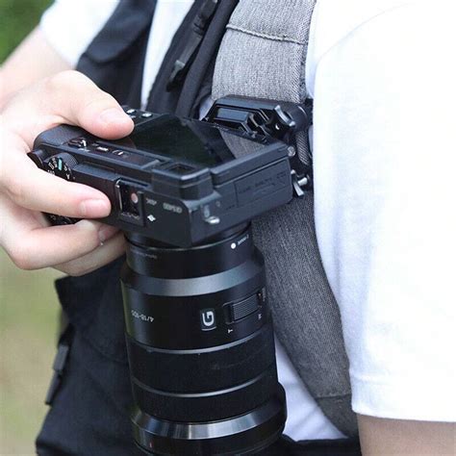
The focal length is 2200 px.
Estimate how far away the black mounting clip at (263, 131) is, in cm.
102.7
